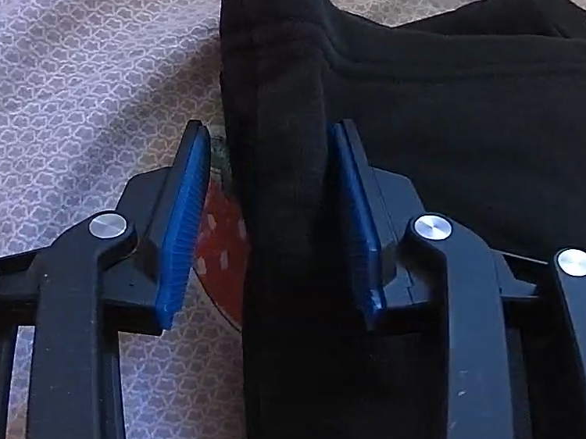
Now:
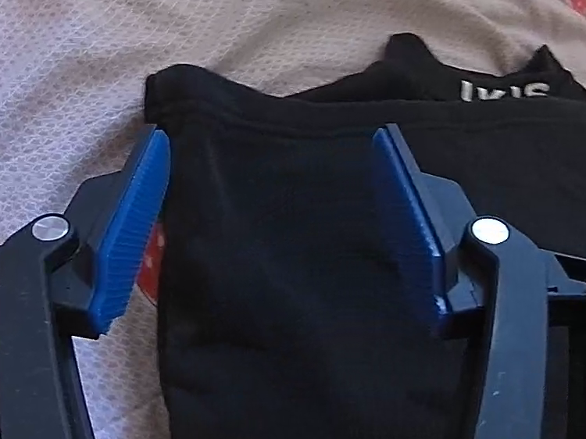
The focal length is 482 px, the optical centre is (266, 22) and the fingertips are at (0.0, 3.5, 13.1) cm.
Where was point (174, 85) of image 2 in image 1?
out of view
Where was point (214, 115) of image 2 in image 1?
[320, 44]
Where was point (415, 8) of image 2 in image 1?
out of view
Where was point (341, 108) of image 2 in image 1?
[468, 42]
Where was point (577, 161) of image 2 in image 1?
out of view
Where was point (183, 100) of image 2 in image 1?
[280, 22]
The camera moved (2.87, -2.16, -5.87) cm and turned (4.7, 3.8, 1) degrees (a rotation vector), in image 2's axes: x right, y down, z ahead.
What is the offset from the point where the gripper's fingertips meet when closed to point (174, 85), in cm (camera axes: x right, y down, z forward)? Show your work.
Same point in image 1: out of view, so can't triangulate
Depth by eye ≈ 18.2 cm
Right of the camera = (x - centre x) · depth / focal length = (174 - 266) · 18.2 / 482 = -3.5 cm
Down from the camera = (y - centre y) · depth / focal length = (85 - 22) · 18.2 / 482 = 2.4 cm
Offset = (right, down, depth) - fingertips = (-3.5, 2.4, 18.2) - (0.0, 3.5, 13.1) = (-3.5, -1.1, 5.1) cm
Would closing now pinch that exact spot? no
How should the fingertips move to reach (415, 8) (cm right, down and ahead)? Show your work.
Same point in image 1: out of view, so can't triangulate
Depth by eye ≈ 29.2 cm
Right of the camera ≈ 9.3 cm
Down from the camera ≈ -0.9 cm
Offset = (right, down, depth) - fingertips = (9.3, -0.9, 29.2) - (0.0, 3.5, 13.1) = (9.3, -4.4, 16.1) cm
Would closing now pinch that exact spot? no
